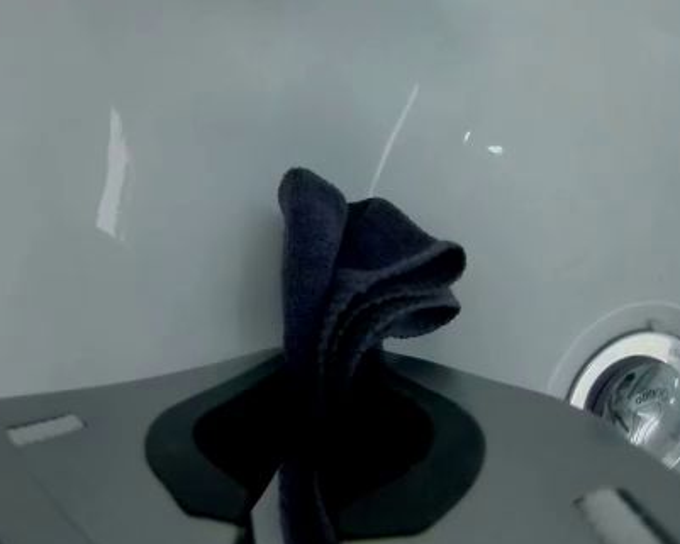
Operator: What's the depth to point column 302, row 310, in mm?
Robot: 90mm.
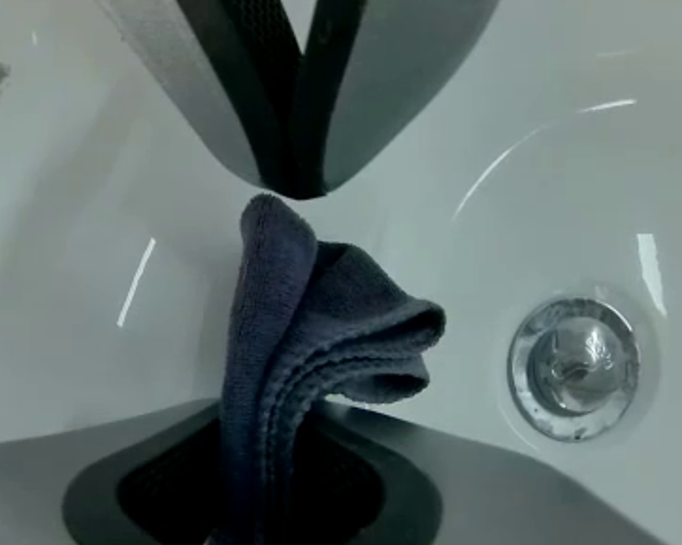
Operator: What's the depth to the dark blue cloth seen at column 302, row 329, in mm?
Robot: 92mm.
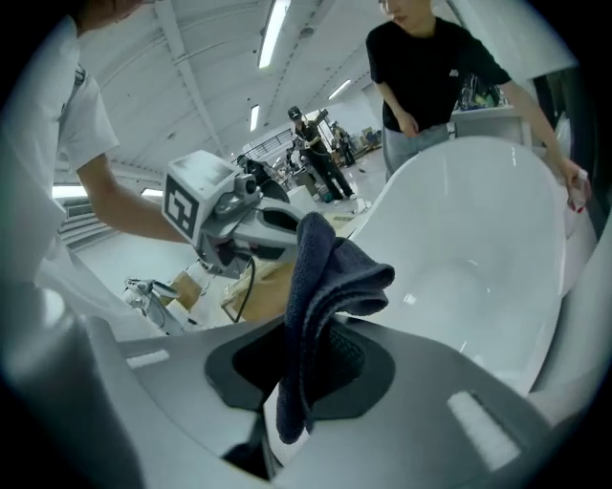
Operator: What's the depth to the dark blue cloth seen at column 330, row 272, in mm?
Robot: 95mm.
